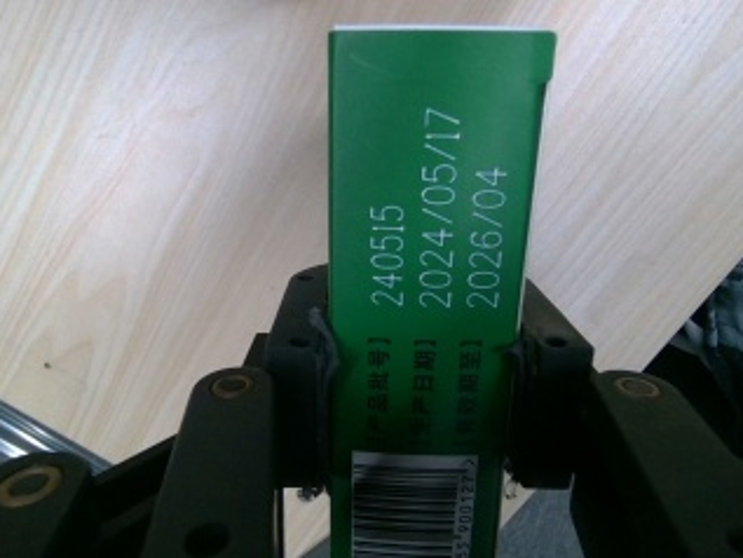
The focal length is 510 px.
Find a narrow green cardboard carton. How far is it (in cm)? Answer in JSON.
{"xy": [437, 87], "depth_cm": 7.0}
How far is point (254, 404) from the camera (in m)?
0.070
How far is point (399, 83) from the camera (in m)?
0.070
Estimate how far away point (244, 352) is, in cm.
25.5
